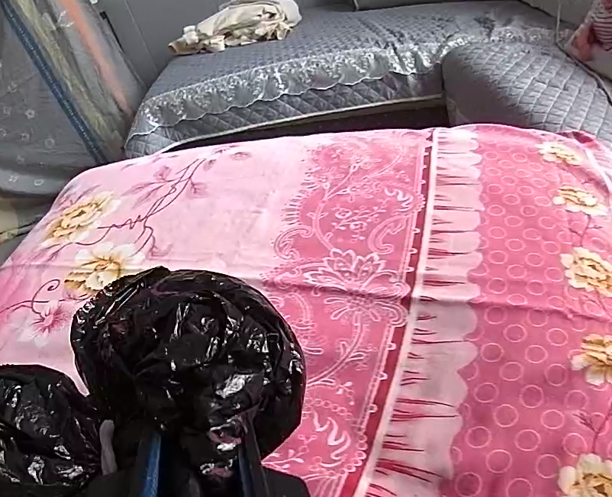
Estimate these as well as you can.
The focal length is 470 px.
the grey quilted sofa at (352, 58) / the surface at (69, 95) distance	1.2 m
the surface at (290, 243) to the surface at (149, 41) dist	2.1 m
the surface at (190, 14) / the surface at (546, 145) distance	2.1 m
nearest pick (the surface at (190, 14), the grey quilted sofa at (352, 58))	the grey quilted sofa at (352, 58)
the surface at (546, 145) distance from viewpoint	0.4 m
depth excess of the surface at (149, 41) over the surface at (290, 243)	1.7 m
